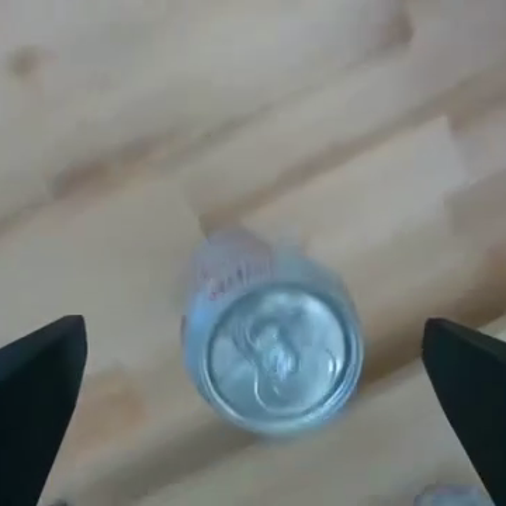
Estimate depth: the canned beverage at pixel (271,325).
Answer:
14.9 cm
